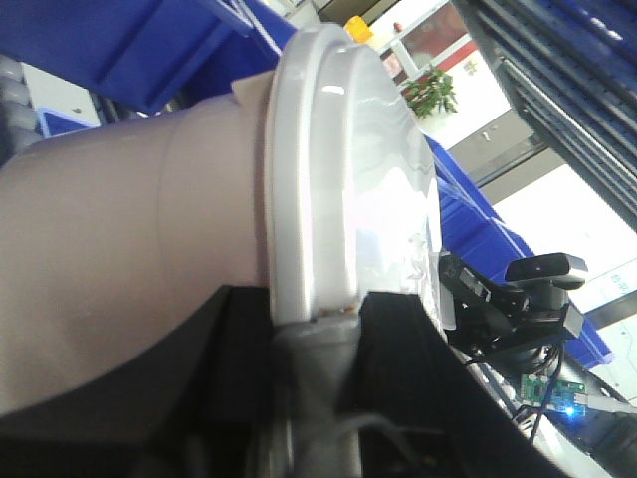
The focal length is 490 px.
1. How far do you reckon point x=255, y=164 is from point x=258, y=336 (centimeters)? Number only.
4.6
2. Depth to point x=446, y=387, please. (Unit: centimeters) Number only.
8.1
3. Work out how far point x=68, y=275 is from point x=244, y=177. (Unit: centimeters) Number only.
6.3
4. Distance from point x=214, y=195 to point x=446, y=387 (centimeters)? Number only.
7.4
